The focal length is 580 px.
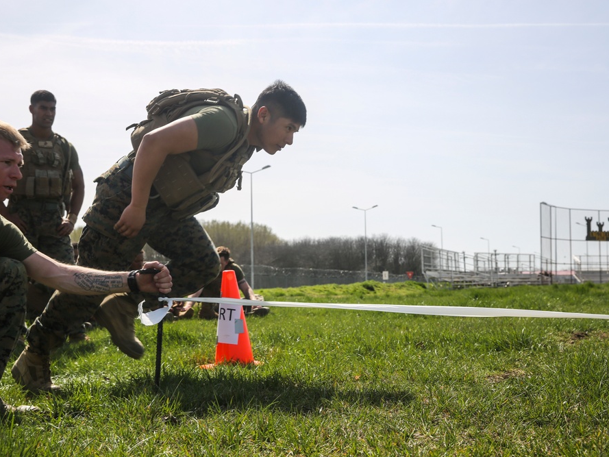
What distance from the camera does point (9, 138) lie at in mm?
2893

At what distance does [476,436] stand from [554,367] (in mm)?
1344

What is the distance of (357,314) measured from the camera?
897 cm

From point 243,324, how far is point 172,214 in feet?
3.98

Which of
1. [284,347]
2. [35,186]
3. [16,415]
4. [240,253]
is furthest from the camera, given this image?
[240,253]

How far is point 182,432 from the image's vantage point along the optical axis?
2483mm

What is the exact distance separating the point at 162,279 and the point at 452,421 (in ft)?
5.27

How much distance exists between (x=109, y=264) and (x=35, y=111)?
349cm

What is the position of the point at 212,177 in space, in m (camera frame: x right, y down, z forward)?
(-0.60, -0.33, 3.72)

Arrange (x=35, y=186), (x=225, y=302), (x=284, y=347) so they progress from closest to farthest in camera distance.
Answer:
(x=225, y=302)
(x=284, y=347)
(x=35, y=186)

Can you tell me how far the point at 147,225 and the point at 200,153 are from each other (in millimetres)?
598

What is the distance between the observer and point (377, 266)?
7988cm

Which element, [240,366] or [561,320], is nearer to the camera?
[240,366]

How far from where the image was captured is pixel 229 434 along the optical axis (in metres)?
2.44

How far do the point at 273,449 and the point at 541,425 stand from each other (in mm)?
1203

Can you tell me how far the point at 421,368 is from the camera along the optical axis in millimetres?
3681

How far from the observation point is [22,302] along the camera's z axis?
3096 mm

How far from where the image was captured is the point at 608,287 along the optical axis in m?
13.7

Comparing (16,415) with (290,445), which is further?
(16,415)

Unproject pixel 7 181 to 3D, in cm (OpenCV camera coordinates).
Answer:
(-149, -23, 288)

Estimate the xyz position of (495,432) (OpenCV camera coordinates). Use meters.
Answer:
(0.82, 0.87, 2.47)

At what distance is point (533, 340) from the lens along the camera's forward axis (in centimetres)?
453

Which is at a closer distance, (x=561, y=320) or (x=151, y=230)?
(x=151, y=230)
